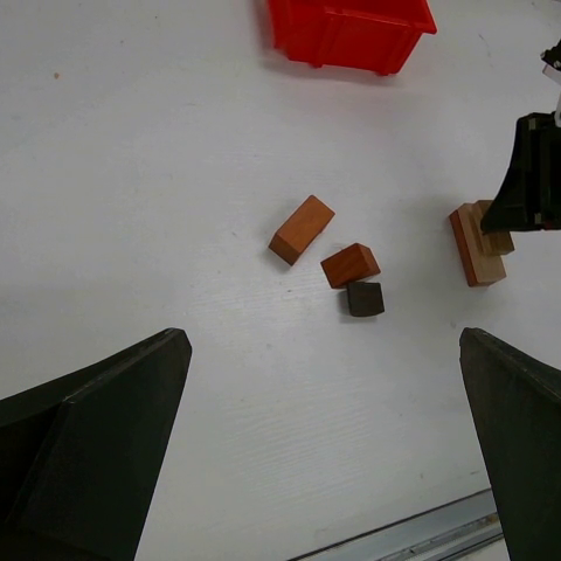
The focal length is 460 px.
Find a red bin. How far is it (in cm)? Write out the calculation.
Pixel: (355, 34)
Edges: (275, 37), (418, 37)
Size in pixels = 418 - 275 = 143 px
Actual size: about 16.3 cm
Distance = focal length * actual size / size in pixels = 460 * 16.3 / 143 = 52.4 cm
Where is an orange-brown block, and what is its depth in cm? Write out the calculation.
Pixel: (309, 221)
Edges: (278, 255), (322, 204)
Size in pixels = sqrt((322 - 278)^2 + (255 - 204)^2) = 67 px
Actual size: about 6.4 cm
Distance = focal length * actual size / size in pixels = 460 * 6.4 / 67 = 43.9 cm
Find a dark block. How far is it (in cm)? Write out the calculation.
Pixel: (364, 295)
Edges: (348, 299), (382, 299)
Size in pixels = 382 - 348 = 34 px
Actual size: about 3.4 cm
Distance = focal length * actual size / size in pixels = 460 * 3.4 / 34 = 46.0 cm
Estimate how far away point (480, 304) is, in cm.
50.0
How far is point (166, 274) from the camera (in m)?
0.389
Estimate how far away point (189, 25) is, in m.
0.488
